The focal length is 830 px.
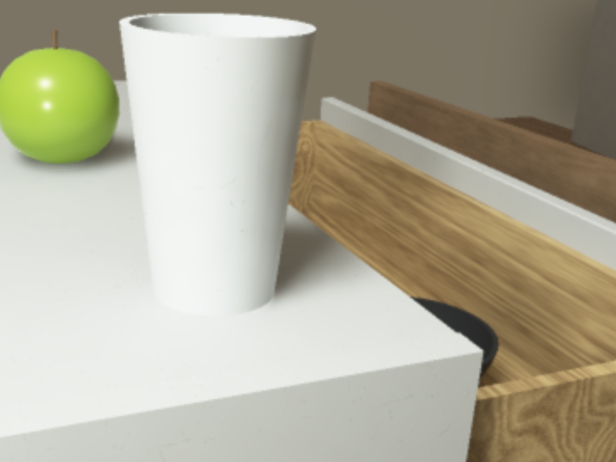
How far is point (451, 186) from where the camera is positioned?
60.4 centimetres

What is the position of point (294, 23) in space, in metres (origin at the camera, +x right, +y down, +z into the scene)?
(-0.005, -0.075, 0.305)

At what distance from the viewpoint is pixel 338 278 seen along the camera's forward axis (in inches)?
13.43

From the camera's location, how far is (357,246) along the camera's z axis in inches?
28.57

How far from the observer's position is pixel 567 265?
0.491m

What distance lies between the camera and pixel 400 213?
656 millimetres

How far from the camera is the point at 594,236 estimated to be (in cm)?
48.1

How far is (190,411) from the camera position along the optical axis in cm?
24.6

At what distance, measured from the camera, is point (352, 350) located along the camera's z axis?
28.4 cm
